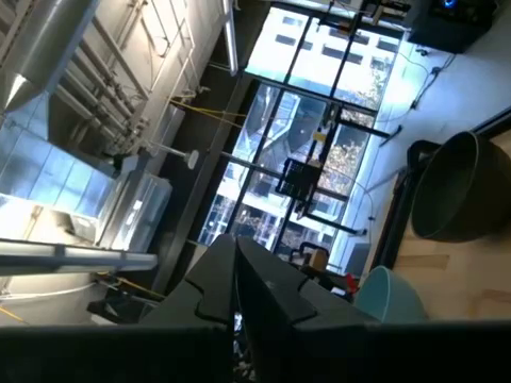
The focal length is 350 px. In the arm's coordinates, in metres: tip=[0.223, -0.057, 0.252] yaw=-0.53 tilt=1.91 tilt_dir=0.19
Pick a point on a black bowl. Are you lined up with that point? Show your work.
Black bowl: pixel (467, 197)
Going straight down, the gripper lands: right of the picture
Offset right in the picture ≈ 0.252 m (as if seen from straight overhead; perspective puts the point's pixel left of the landing spot)
Offset up in the picture ≈ 0.228 m
Picture right, in the arm's axes = (cos(yaw), sin(yaw)) = (cos(-0.53), sin(-0.53)) = (0.863, -0.506)
Picture up, in the arm's axes = (-sin(yaw), cos(yaw)) = (0.506, 0.863)
Move = offset right × picture right + offset up × picture up = 0.252 × (0.863, -0.506) + 0.228 × (0.506, 0.863) = (0.333, 0.069) m
Target = tip + move = (0.223, -0.057) + (0.333, 0.069) = (0.556, 0.012) m
Distance to move = √(0.333² + 0.069²) = 0.340 m
Lined up (within 0.02 m)? 0.340 ≥ 0.02, so no
